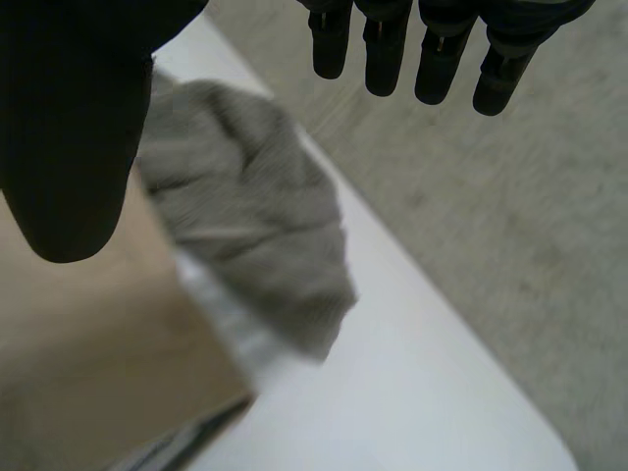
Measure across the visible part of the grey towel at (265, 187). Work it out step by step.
Actual span ≈ 12.8 cm
Edges: (203, 259), (301, 147)
Apparent span = √((301 - 203)² + (259 - 147)²) = 149 px
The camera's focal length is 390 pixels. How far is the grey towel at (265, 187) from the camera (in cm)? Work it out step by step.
Distance from the camera = focal length × actual span / apparent span = 390 × 12.8 / 149 = 33.5 cm
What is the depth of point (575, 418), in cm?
55.8
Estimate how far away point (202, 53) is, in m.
0.62
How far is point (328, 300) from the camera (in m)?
0.29
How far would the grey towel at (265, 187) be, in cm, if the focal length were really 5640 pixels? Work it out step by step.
Distance from the camera = focal length × actual span / apparent span = 5640 × 12.8 / 149 = 484.5 cm
